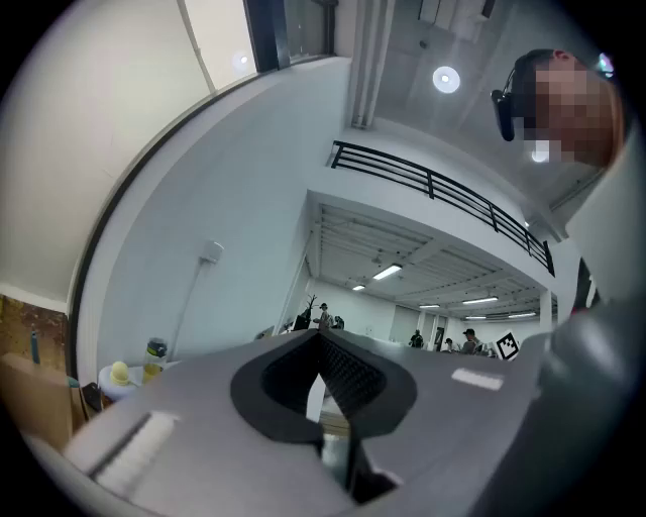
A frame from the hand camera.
Guess how far pixel (188, 293) is from the lens. Answer in a sentence.
Seen from the camera, pixel (188, 293) lies at a depth of 1.7 feet.

Tell me which of pixel (379, 144) and pixel (207, 154) is more distant from the lens. Answer in a sentence.
Comparing pixel (207, 154) and pixel (379, 144), the more distant object is pixel (379, 144).

Which sits closer to the camera, pixel (271, 240) or pixel (391, 131), in this frame? Answer in a sentence.
Depth-wise, of pixel (271, 240) and pixel (391, 131), the nearer is pixel (271, 240).

What's the range from the camera to pixel (286, 293)? Answer in a sentence.
The distance between the lens and pixel (286, 293) is 7.4 feet.

What's the range from the camera to pixel (414, 152)? Answer in a sentence.
The camera sees pixel (414, 152) at a depth of 7.8 feet.

Find the distance between pixel (391, 131) and pixel (271, 240). Answer in a sentence.
The vector from pixel (391, 131) to pixel (271, 240) has a length of 11.2 feet.

